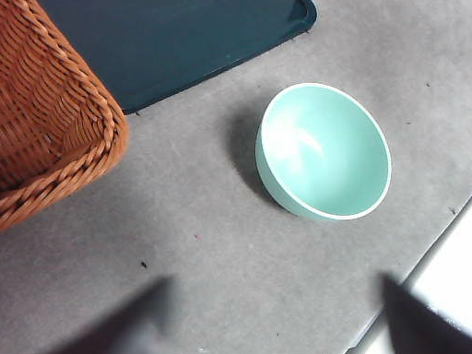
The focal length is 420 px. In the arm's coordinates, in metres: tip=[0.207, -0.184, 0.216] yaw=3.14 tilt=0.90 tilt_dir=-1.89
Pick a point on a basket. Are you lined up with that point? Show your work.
Basket: at (39, 118)
Where the gripper would land if lowered straight down: (174, 352)
Error right in the image ≈ -0.112 m
Error up in the image ≈ 0.145 m
Image right, in the arm's axes = (cos(yaw), sin(yaw)) = (cos(3.14), sin(3.14)) = (-1.000, 0.002)
Image up, in the arm's axes = (-sin(yaw), cos(yaw)) = (-0.002, -1.000)
Move = error right · image right + error up · image up = -0.112 · (-1.000, 0.002) + 0.145 · (-0.002, -1.000) = (0.112, -0.145) m
Goal = tip + move = (0.207, -0.184) + (0.112, -0.145) = (0.319, -0.329) m
Distance to move = √(0.112² + (-0.145)²) = 0.183 m
Lined up (within 0.02 m)? 0.183 ≥ 0.02, so no
